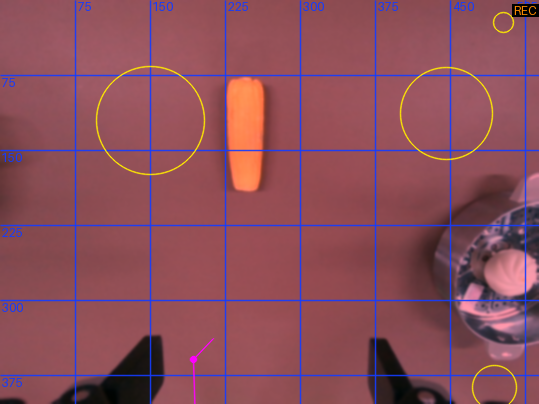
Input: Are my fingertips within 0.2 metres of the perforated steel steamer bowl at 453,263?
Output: no
